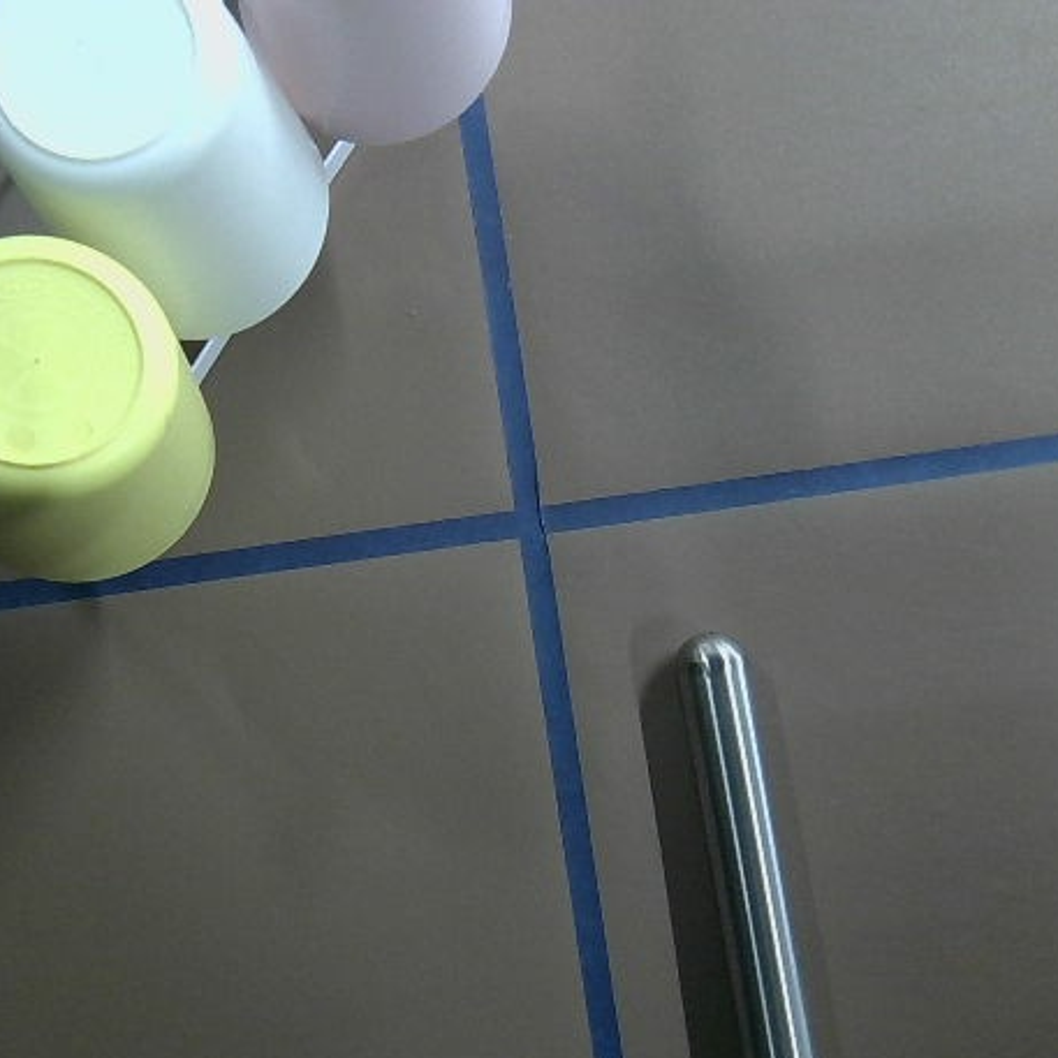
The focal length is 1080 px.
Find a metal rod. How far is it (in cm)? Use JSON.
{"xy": [714, 670], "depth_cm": 35.5}
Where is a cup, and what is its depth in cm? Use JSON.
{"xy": [45, 387], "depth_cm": 22.0}
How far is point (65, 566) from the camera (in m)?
0.268
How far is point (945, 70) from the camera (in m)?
0.380
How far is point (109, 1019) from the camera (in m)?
0.369
